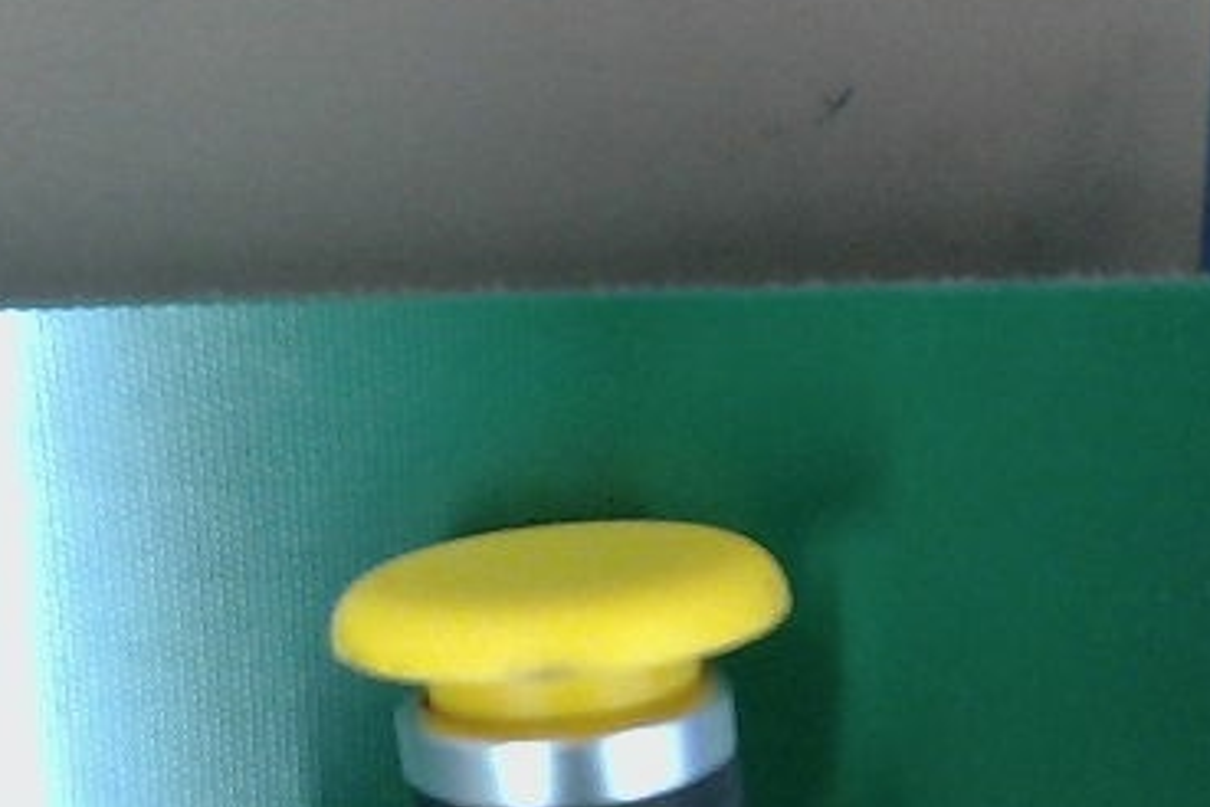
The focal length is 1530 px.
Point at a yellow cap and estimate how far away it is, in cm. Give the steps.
Pixel: (549, 624)
Opposite edges: (332, 626), (768, 626)
Span in the image = 768 - 332 = 436 px
True span ≈ 3.9 cm
Depth = focal length * true span / span in the image = 1530 * 3.9 / 436 = 13.7 cm
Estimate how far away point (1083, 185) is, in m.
0.211
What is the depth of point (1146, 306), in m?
0.142
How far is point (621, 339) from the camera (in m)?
0.147
